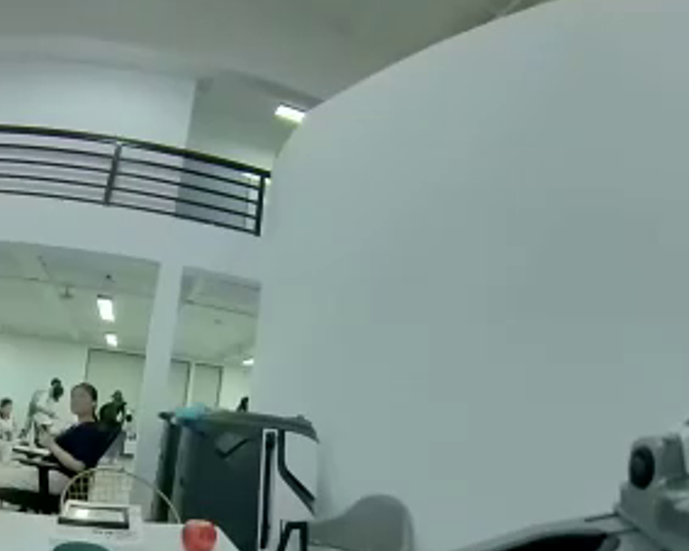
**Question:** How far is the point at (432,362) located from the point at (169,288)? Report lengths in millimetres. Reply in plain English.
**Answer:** The direct distance between the point at (432,362) and the point at (169,288) works out to 2355 millimetres.

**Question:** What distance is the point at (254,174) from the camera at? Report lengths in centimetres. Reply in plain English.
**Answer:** From where the picture was taken, the point at (254,174) is about 392.9 centimetres away.

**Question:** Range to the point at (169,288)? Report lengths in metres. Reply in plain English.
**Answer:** In camera coordinates, the point at (169,288) has a depth of 2.985 metres.

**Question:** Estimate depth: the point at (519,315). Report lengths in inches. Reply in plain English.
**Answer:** The z-distance from the camera to the point at (519,315) is 50.5 inches.

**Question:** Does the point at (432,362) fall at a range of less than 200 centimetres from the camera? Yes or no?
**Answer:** Yes

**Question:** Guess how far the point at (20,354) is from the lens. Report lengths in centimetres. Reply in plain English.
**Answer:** In this image, the depth of the point at (20,354) is roughly 412.7 centimetres.

